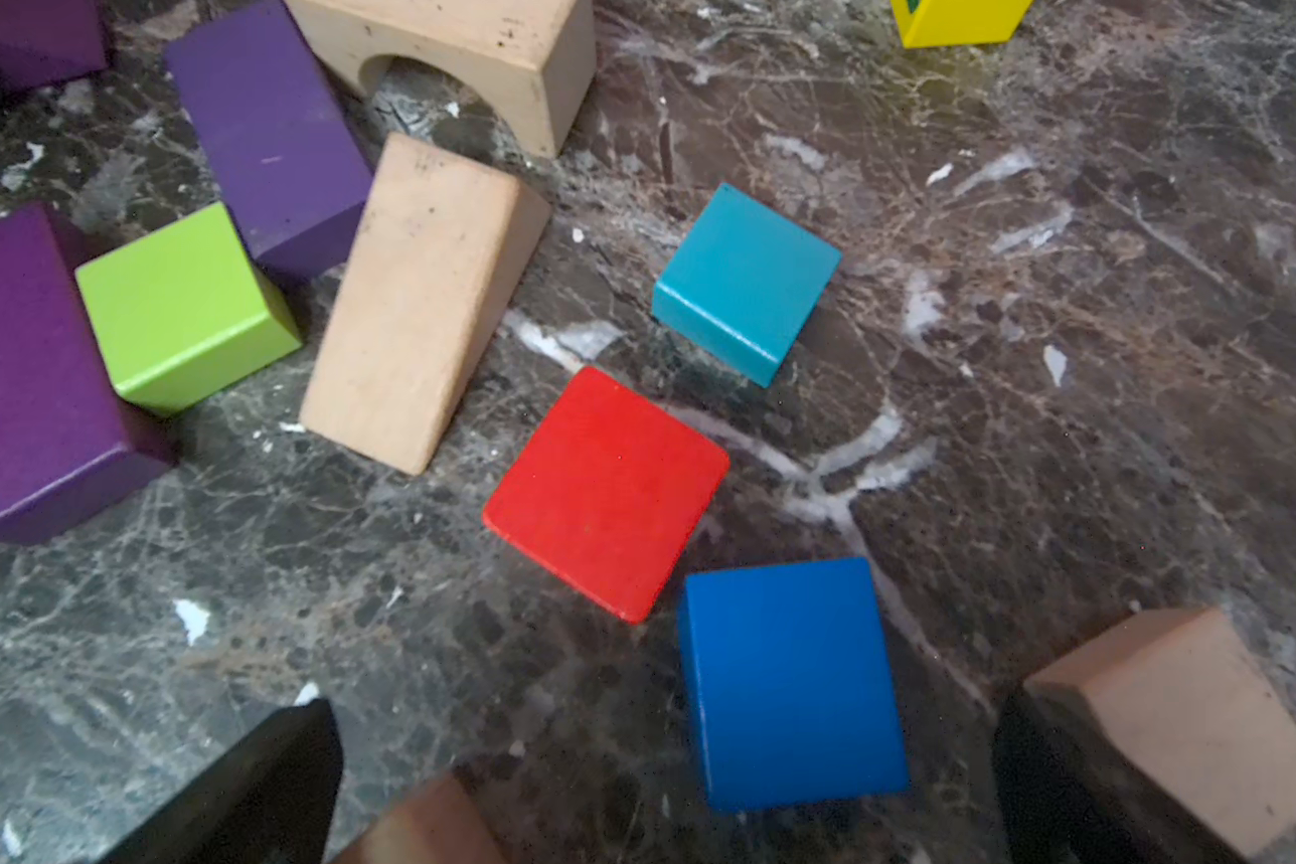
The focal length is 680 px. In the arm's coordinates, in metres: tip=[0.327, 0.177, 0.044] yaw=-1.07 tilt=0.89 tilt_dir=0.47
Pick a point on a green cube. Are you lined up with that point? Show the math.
Green cube: pixel (190, 321)
Going straight down, the gripper lands at: (652, 731)
Offset right in the picture ≈ -0.092 m
Offset up in the picture ≈ 0.065 m
Picture right, in the arm's axes = (cos(yaw), sin(yaw)) = (cos(-1.07), sin(-1.07)) = (0.480, -0.877)
Picture up, in the arm's axes = (-sin(yaw), cos(yaw)) = (0.877, 0.480)
Move = offset right × picture right + offset up × picture up = -0.092 × (0.480, -0.877) + 0.065 × (0.877, 0.480) = (0.013, 0.112) m
Target = tip + move = (0.327, 0.177) + (0.013, 0.112) = (0.340, 0.289) m
Distance to move = √(0.013² + 0.112²) = 0.113 m
Lined up (within 0.02 m)? 0.113 ≥ 0.02, so no
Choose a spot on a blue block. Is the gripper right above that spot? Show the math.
Blue block: pixel (781, 639)
Going straight down, the gripper lands at: (652, 731)
Offset right in the picture ≈ 0.018 m
Offset up in the picture ≈ 0.013 m
Picture right, in the arm's axes = (cos(yaw), sin(yaw)) = (cos(-1.07), sin(-1.07)) = (0.480, -0.877)
Picture up, in the arm's axes = (-sin(yaw), cos(yaw)) = (0.877, 0.480)
Move = offset right × picture right + offset up × picture up = 0.018 × (0.480, -0.877) + 0.013 × (0.877, 0.480) = (0.020, -0.010) m
Target = tip + move = (0.327, 0.177) + (0.020, -0.010) = (0.347, 0.167) m
Distance to move = √(0.020² + (-0.010)²) = 0.022 m
Lined up (within 0.02 m)? 0.022 ≥ 0.02, so no
